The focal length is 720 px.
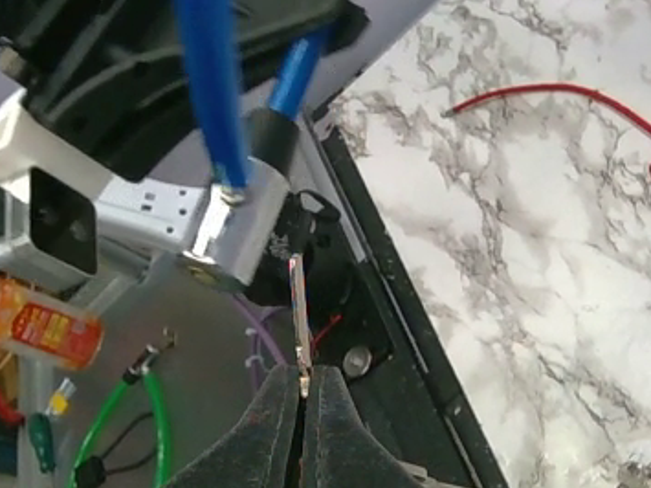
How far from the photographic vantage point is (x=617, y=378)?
484 mm

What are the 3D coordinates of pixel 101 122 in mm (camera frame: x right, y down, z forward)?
(-87, -47, 283)

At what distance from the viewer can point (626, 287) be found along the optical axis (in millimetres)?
508

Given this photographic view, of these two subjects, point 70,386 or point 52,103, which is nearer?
point 52,103

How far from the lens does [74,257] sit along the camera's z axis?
0.308m

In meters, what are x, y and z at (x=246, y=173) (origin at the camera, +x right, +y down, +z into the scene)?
(-0.022, -0.020, 0.204)

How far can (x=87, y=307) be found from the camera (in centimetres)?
97.5

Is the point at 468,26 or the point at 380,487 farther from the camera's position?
the point at 468,26

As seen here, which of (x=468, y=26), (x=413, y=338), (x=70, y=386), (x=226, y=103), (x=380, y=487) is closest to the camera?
(x=380, y=487)

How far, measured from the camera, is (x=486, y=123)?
2.186ft

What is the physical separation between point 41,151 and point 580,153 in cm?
43.1

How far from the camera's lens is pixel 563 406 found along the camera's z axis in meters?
0.501

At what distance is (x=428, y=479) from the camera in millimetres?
544

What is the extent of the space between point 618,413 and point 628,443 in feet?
0.069

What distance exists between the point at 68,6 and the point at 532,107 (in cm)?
45.6

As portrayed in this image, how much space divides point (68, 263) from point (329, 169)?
1.674 feet

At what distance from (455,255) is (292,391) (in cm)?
51.6

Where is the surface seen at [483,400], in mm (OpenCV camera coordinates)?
(121, 120, 545)

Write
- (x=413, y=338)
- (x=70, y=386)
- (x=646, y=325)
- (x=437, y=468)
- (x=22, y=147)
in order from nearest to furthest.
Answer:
(x=22, y=147)
(x=646, y=325)
(x=437, y=468)
(x=413, y=338)
(x=70, y=386)

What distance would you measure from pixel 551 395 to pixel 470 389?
0.221 ft

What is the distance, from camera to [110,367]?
0.905 metres

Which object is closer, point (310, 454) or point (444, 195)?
point (310, 454)

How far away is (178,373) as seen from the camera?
31.73 inches
